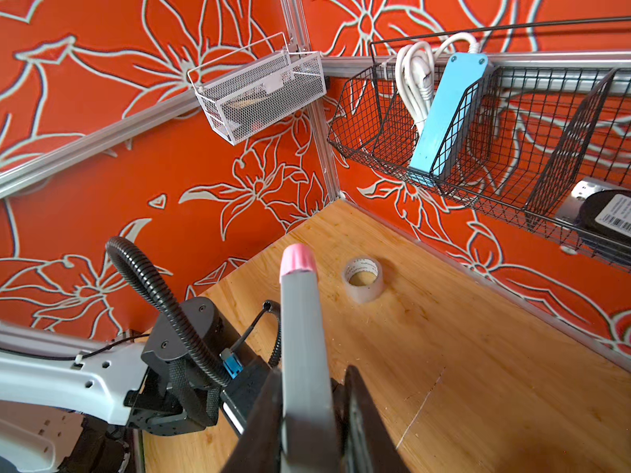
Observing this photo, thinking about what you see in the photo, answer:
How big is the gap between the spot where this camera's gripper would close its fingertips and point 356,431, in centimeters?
2.6

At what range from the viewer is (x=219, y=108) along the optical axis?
1.622 ft

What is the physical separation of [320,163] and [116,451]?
797 mm

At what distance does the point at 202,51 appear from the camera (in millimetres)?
574

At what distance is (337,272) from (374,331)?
0.18m

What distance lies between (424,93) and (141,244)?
0.70m

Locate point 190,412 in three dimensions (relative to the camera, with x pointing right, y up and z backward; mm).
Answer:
(-116, -152, -249)

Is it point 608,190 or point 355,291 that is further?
point 355,291

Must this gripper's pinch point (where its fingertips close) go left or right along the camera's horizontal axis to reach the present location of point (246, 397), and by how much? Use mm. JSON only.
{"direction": "left", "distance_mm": 49}

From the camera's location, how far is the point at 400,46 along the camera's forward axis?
466 millimetres

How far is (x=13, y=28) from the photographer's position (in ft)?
1.38

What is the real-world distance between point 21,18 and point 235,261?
2.068 feet

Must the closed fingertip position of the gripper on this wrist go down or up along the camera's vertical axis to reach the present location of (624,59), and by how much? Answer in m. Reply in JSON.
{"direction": "up", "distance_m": 0.209}

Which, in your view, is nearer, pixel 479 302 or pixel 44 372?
pixel 44 372

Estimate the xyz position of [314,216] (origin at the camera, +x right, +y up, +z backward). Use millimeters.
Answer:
(-3, 62, -877)

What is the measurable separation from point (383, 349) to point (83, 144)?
0.70 m

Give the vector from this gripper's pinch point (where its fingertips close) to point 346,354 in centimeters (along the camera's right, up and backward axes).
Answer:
(6.2, -17.0, -43.8)

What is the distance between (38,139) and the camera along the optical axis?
19.23 inches

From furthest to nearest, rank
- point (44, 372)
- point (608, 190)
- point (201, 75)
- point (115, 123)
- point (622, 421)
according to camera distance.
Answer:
point (201, 75), point (115, 123), point (622, 421), point (608, 190), point (44, 372)

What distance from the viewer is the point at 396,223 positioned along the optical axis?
2.490 feet

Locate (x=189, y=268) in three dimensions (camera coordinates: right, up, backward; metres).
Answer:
(-0.365, -0.086, -0.768)

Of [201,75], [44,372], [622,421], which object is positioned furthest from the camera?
[201,75]

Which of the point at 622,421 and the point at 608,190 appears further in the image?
the point at 622,421

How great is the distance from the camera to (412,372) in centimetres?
48.2

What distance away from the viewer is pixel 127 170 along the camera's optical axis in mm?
588

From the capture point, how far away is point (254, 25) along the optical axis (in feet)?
2.00

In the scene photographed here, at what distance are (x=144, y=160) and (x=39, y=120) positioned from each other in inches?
6.80
